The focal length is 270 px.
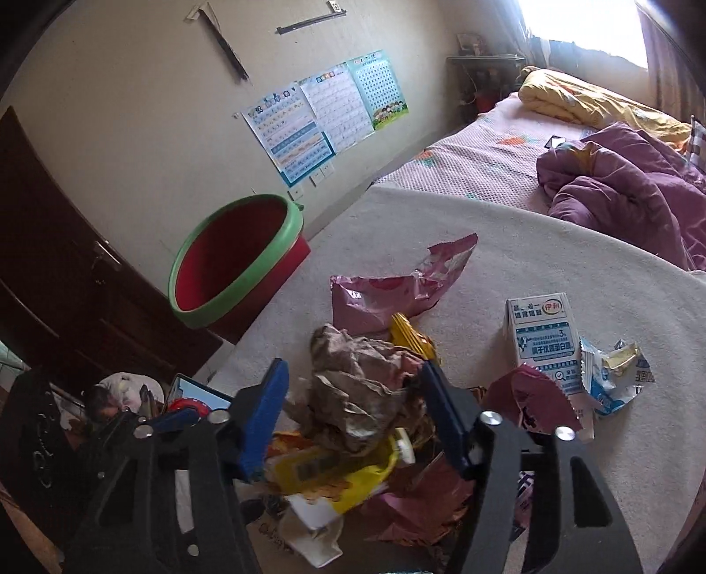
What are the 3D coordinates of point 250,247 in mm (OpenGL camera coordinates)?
(-173, 86, -432)

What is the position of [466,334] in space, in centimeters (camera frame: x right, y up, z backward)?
(11.1, -3.6, -24.6)

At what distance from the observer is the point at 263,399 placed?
8.7cm

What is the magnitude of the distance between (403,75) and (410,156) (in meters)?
0.737

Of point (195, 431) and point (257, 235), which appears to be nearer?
point (195, 431)

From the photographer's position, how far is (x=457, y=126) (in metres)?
2.084

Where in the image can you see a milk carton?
(545, 340)

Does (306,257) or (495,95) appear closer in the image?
(306,257)

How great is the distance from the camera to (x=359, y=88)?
146.3cm

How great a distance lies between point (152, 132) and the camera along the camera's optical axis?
0.831 m

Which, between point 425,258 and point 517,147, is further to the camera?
point 517,147

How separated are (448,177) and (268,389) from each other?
100.4 centimetres

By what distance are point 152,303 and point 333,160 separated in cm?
138.1

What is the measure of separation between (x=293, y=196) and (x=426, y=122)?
1488 mm

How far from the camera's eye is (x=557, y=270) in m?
0.237

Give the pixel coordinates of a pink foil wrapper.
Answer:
(388, 296)

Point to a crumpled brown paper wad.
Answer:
(357, 389)

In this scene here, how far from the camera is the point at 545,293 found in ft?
0.756

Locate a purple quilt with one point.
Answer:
(618, 186)

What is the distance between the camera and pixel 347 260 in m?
0.362

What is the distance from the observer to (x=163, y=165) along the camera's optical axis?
3.141ft
